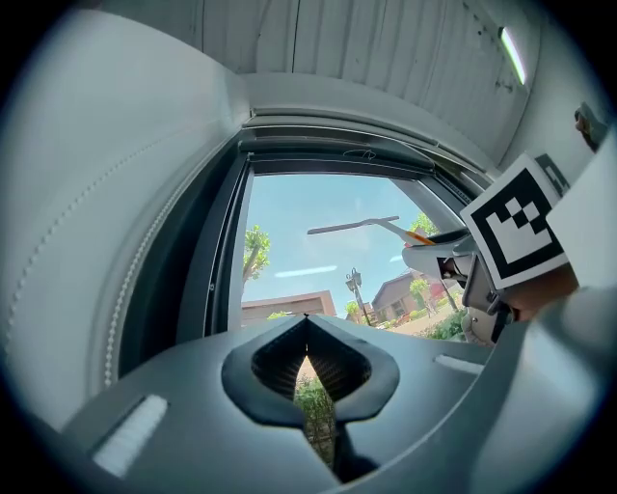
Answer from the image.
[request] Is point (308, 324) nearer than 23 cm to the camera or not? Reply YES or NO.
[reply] YES
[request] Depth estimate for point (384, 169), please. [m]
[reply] 0.482
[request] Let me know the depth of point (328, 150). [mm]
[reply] 418
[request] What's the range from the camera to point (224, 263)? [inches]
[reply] 6.7
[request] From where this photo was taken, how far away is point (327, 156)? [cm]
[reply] 41.5
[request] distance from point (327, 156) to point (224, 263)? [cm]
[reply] 41.8
